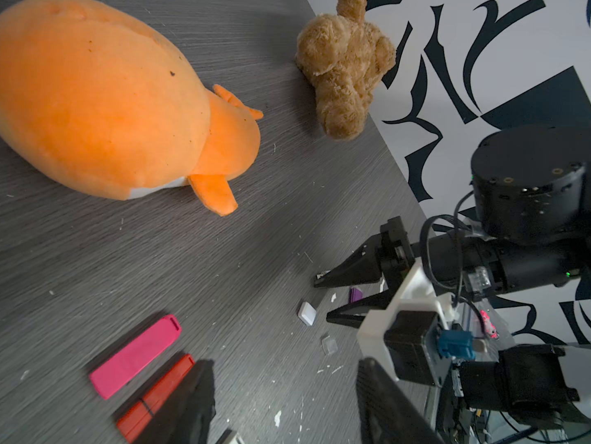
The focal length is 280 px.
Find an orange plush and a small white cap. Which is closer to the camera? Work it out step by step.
Orange plush: pixel (97, 100), depth ≈ 13.7 cm
Small white cap: pixel (307, 313), depth ≈ 29.1 cm
Comparison: 13.7 < 29.1
Closer: orange plush
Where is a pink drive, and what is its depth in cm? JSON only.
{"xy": [130, 360], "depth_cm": 17.9}
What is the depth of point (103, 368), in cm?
17.0
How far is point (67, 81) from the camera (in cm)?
13.2
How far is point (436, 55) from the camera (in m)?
0.540
